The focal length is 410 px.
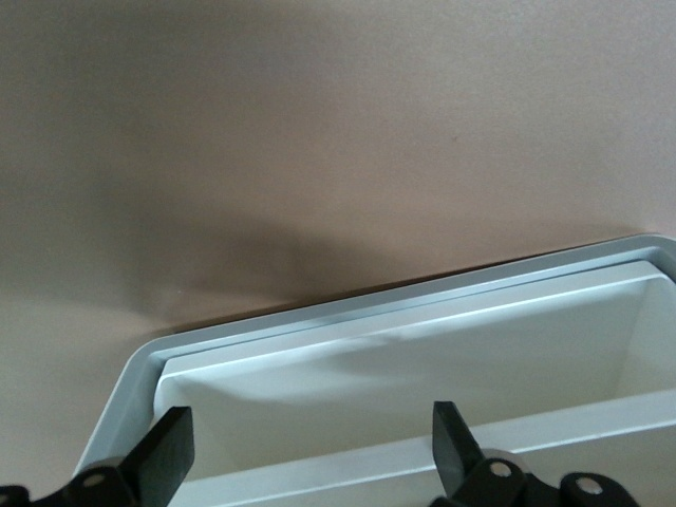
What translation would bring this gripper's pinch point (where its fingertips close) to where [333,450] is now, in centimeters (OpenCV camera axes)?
(0.6, 5.2, 7.7)

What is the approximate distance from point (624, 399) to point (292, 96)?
170mm

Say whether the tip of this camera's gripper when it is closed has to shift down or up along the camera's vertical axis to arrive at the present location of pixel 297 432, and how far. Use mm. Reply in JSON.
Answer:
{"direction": "down", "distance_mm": 37}

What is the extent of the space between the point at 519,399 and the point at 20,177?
264 millimetres

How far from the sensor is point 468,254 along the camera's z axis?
206 mm

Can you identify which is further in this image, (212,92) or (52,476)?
(52,476)

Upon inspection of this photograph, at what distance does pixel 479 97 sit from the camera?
0.529 feet

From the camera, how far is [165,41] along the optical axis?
0.474 ft

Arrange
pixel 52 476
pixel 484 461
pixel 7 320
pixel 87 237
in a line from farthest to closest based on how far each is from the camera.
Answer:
pixel 52 476 → pixel 7 320 → pixel 87 237 → pixel 484 461

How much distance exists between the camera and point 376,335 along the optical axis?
196mm

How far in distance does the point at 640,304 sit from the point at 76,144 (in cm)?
25.9

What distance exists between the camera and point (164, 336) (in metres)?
0.22

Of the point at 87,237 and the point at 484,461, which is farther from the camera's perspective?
the point at 87,237

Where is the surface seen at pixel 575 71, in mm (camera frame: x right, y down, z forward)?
(90, -72, 157)

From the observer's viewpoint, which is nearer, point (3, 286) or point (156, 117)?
point (156, 117)

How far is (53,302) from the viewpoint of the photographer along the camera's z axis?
213 millimetres

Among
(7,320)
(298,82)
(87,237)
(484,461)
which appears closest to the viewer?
(484,461)

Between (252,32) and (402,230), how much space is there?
105 millimetres

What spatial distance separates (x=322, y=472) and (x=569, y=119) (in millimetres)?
173

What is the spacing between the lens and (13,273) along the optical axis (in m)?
0.20

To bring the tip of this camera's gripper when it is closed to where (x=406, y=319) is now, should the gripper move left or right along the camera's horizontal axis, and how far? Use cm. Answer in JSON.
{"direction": "right", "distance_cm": 4.2}

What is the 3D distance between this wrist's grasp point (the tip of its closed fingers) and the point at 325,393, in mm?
51

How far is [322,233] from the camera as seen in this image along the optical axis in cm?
19.6

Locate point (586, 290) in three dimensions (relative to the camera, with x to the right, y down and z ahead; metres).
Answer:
(0.113, 0.015, 0.187)

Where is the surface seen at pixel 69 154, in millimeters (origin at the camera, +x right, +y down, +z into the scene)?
(-112, -43, 167)

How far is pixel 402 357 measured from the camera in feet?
0.67

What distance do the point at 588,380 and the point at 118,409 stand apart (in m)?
0.24
